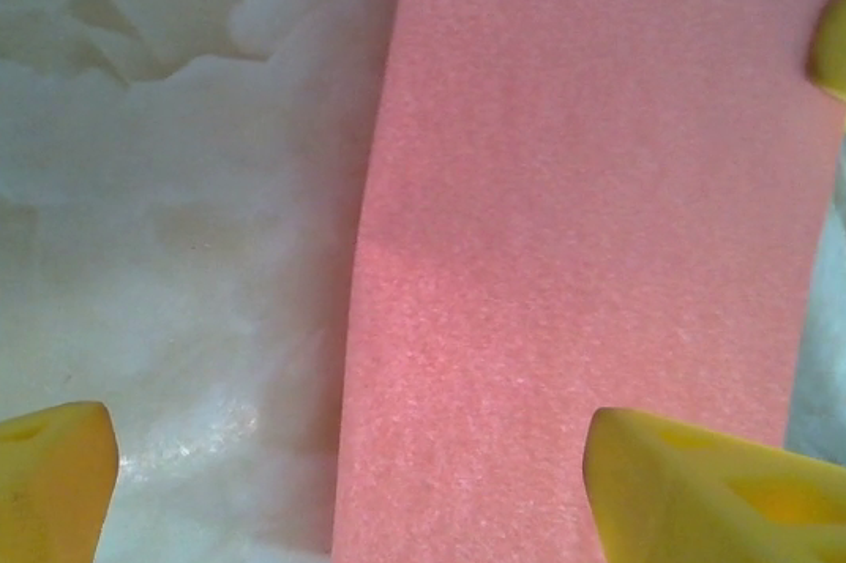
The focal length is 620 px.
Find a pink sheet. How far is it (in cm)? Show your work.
Pixel: (598, 190)
Edge pixels: (369, 181), (818, 228)
Apparent size = sqrt((818 - 369)^2 + (228 - 181)^2) = 451 px
Real size: about 12.2 cm
Depth = focal length * real size / apparent size = 620 * 12.2 / 451 = 16.8 cm
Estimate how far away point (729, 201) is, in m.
0.164
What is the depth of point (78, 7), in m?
0.132
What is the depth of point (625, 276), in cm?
16.3
